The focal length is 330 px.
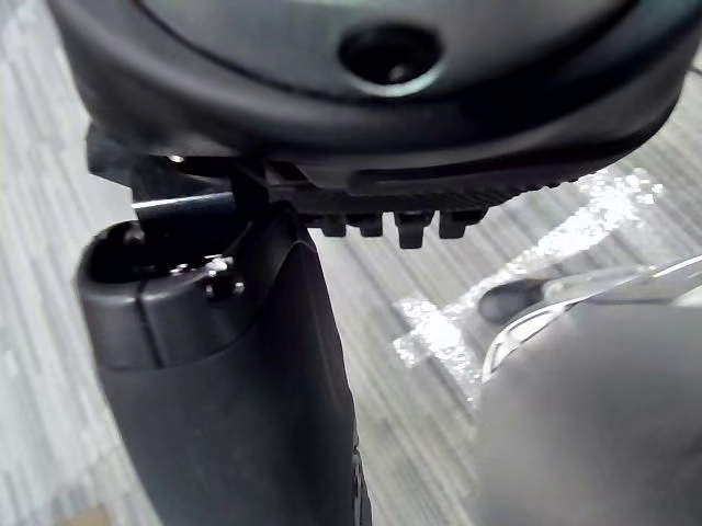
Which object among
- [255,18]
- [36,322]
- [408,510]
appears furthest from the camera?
[36,322]

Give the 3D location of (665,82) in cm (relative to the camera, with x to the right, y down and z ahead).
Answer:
(4.4, -2.7, 4.7)

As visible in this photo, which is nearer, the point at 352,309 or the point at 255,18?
the point at 255,18

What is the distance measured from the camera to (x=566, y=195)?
547 mm

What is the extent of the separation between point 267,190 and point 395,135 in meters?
0.031

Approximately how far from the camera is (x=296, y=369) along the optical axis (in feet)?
0.206

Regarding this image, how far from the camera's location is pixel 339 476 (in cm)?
7.8

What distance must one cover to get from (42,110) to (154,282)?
118.7cm

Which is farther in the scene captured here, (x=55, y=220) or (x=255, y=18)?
(x=55, y=220)

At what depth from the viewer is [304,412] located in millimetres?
65

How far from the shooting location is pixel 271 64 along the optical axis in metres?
0.043

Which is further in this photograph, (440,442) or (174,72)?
(440,442)

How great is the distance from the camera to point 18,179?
31.30 inches

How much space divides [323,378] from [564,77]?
0.067 m

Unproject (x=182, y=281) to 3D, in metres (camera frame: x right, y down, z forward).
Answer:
(-0.024, 0.002, 0.046)

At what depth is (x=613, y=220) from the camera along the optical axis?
520 mm

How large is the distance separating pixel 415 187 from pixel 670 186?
662mm

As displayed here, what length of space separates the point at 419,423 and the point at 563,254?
354mm

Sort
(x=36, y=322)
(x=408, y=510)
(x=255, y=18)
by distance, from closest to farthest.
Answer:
(x=255, y=18), (x=408, y=510), (x=36, y=322)

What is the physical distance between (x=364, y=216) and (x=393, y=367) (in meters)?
0.491

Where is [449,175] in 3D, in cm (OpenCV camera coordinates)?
(1.7, -1.7, 6.2)

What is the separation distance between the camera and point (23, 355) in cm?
71.8

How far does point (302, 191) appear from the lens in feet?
0.240
